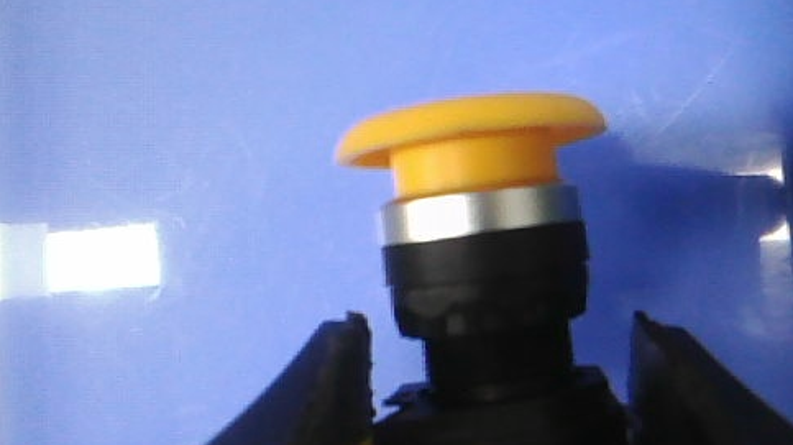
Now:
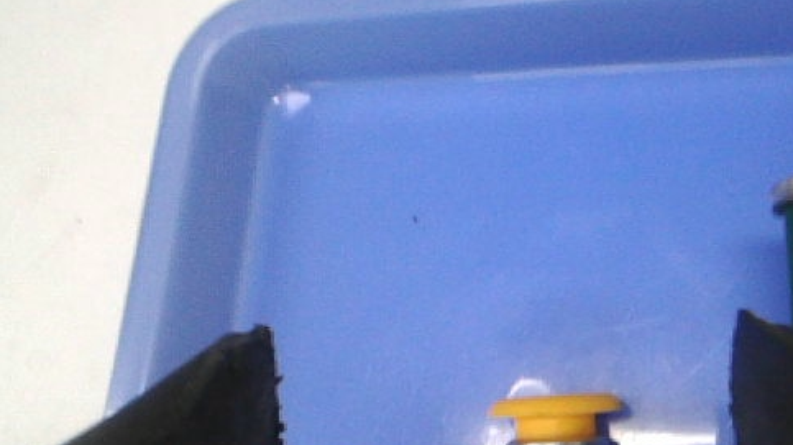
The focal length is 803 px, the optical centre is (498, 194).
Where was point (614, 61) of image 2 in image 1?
out of view
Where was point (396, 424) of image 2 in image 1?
[243, 241]
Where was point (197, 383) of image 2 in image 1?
on the gripper
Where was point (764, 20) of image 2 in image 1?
out of view
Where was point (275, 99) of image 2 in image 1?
out of view
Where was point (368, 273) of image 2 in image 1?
[167, 21]
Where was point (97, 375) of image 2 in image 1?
out of view
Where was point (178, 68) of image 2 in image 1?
out of view
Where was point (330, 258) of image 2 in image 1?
[107, 5]
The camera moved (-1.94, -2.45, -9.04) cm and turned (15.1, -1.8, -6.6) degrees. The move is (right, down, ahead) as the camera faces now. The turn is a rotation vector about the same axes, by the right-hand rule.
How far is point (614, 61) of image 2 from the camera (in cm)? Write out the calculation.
In image 1: out of view, so can't triangulate
Depth ≈ 26.7 cm
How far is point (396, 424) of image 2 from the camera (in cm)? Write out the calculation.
In image 1: (243, 241)
Lens distortion: small
With the camera's turn undone = (243, 241) rotated by (-15.1, 1.8, 6.6) degrees = (243, 430)
Shift in x = 243 - 396 = -153 px
Pixels from centre = 243 - 498 = -255 px
Depth = (focal length × move right - pixels from centre × move ahead) / shift = (803 × (-1.94) - (-255) × (-9.04)) / (-153) = (-1557.82 - 2305.2) / (-153) = -3863.02 / (-153) = 25.2 cm
